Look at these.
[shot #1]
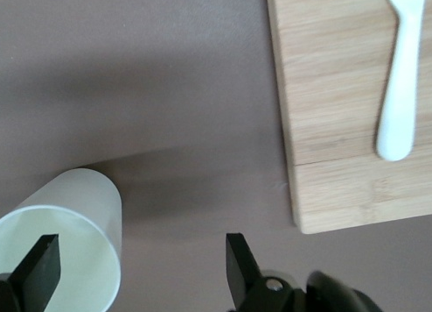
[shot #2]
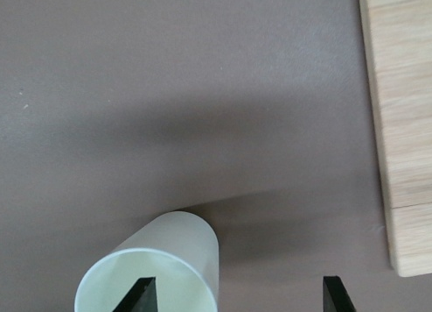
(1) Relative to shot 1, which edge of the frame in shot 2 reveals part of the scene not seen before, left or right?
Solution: Left.
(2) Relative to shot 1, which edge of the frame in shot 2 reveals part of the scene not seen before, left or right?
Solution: Left.
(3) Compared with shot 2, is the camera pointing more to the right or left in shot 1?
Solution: Right.
